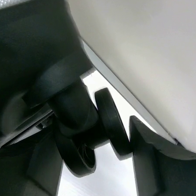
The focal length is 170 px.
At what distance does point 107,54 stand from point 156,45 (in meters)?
0.10

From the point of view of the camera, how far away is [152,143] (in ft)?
0.27

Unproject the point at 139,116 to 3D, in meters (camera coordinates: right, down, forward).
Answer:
(0.096, 0.042, 0.388)

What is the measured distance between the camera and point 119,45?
317 millimetres

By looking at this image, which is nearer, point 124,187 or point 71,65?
point 71,65

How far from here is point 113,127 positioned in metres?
0.11

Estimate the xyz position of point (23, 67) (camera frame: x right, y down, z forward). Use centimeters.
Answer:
(-3.3, -1.4, 7.8)

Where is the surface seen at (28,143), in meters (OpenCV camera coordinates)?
(-0.034, 0.022, 0.085)

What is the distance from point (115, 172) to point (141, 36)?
0.27 m

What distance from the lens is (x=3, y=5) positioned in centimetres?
7.4

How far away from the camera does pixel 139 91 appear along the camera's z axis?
37.9 cm

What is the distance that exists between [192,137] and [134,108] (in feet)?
0.52

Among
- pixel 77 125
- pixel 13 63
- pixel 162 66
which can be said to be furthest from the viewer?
pixel 162 66

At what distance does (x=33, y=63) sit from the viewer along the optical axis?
7.8 cm

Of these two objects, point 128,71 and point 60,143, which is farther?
point 128,71

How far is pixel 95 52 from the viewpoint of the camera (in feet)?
1.15

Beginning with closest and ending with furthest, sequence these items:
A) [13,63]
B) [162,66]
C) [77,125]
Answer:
[13,63] < [77,125] < [162,66]

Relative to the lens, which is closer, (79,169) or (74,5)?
(79,169)

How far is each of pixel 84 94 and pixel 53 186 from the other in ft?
0.20

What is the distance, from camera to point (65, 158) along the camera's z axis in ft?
0.35

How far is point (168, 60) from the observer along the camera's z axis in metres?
0.28
